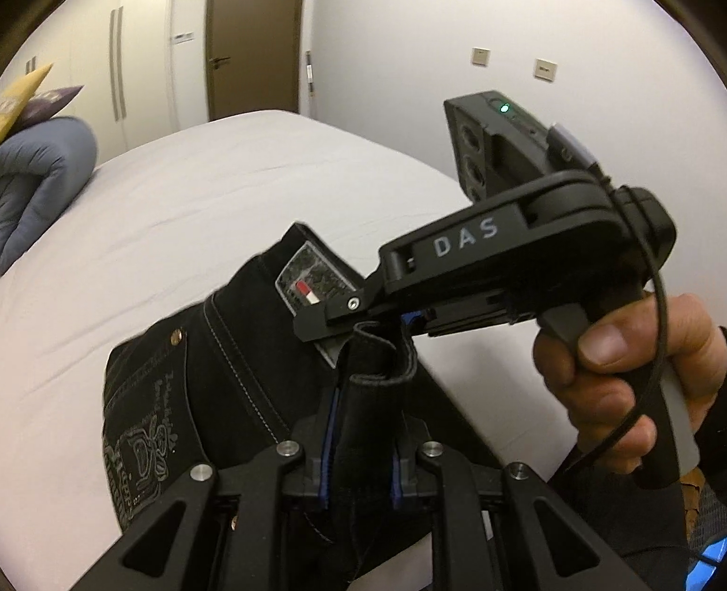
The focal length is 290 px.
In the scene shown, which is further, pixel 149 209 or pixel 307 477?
pixel 149 209

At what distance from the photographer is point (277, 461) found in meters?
0.067

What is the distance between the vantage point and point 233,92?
1908 millimetres

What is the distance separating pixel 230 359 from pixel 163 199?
49.2 centimetres

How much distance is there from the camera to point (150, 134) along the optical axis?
1572 mm

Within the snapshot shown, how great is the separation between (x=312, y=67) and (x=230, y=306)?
299.0 cm

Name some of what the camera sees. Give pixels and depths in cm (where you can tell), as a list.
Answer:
- bed (208, 199): 44.1 cm
- embroidered back pocket (142, 439)
- rolled blue-grey duvet (33, 180)
- brown door (253, 53)

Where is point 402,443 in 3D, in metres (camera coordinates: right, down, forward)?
(0.012, 0.045, 0.080)

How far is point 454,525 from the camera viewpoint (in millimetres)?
45

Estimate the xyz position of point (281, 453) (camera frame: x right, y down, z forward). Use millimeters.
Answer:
(-23, 44, 72)

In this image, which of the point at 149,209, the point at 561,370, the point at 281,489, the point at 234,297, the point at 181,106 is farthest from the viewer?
the point at 181,106

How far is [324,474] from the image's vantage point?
2.65 inches

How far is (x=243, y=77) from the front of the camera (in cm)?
187.1

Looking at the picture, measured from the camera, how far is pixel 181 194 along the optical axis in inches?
17.95

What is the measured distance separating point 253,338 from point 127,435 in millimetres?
109

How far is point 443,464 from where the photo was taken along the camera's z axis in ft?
0.224

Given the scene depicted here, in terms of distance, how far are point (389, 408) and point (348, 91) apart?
246.2 centimetres

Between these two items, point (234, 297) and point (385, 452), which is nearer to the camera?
point (385, 452)
